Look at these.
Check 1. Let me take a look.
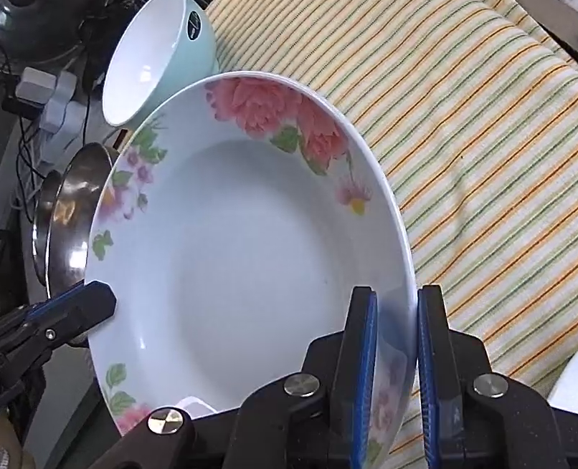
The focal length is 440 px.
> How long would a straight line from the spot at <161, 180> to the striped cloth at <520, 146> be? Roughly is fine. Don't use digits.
seven inches
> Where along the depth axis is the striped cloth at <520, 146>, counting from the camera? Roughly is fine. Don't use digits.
seven inches
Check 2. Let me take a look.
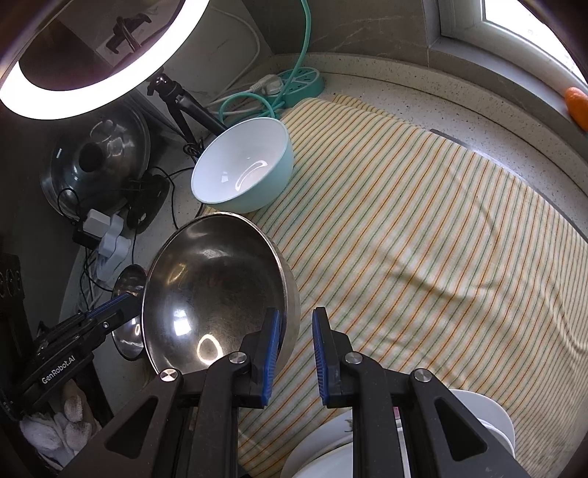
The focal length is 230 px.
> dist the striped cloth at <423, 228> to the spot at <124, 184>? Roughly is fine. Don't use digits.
twenty-three inches
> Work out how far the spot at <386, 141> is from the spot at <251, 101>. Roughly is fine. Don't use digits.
thirteen inches
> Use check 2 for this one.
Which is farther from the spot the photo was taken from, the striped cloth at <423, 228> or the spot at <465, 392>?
the striped cloth at <423, 228>
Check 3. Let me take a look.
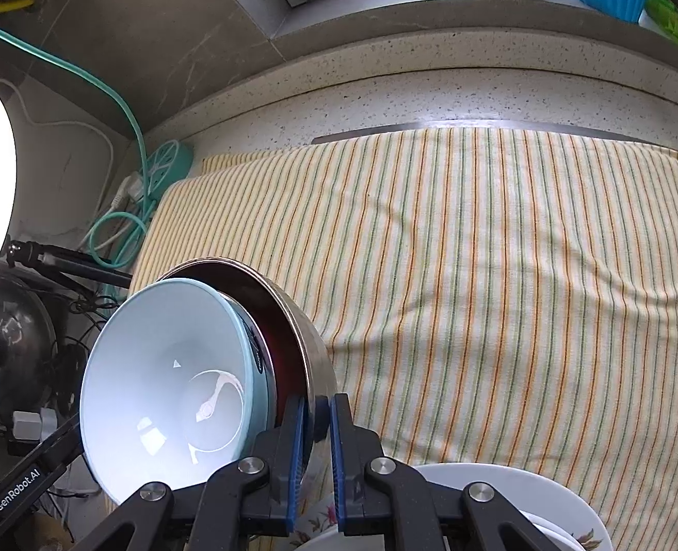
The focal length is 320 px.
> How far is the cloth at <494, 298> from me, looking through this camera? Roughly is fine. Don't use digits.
six inches
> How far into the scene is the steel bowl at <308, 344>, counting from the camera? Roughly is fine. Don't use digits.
five inches
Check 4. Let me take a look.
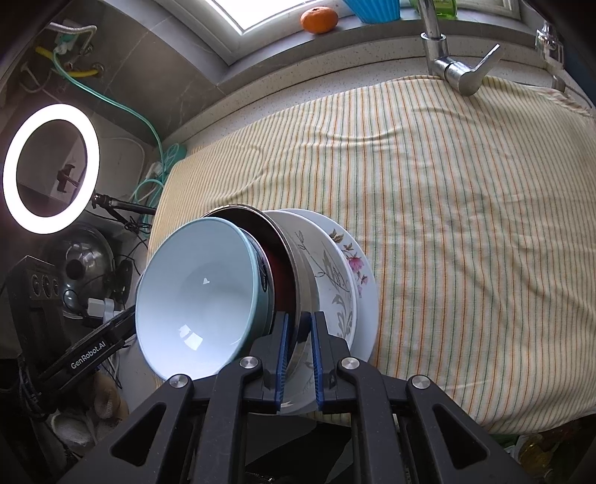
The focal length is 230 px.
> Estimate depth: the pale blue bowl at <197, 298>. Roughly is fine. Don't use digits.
six inches
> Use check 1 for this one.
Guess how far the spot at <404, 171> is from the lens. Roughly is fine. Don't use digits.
eight inches
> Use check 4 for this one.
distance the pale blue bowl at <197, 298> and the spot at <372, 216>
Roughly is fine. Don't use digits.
seven inches
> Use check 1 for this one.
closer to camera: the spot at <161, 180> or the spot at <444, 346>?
the spot at <444, 346>
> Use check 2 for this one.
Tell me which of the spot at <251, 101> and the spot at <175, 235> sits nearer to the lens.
the spot at <175, 235>
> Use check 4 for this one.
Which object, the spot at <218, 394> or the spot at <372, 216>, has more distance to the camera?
the spot at <372, 216>
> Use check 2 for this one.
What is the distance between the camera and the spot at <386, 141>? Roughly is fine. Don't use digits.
nine inches
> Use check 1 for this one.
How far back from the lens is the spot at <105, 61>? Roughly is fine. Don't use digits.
twenty-one inches
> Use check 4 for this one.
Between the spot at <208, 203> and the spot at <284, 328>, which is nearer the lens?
the spot at <284, 328>
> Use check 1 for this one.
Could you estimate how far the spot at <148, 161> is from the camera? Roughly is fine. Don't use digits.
eight inches
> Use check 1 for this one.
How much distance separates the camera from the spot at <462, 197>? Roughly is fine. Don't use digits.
seven inches
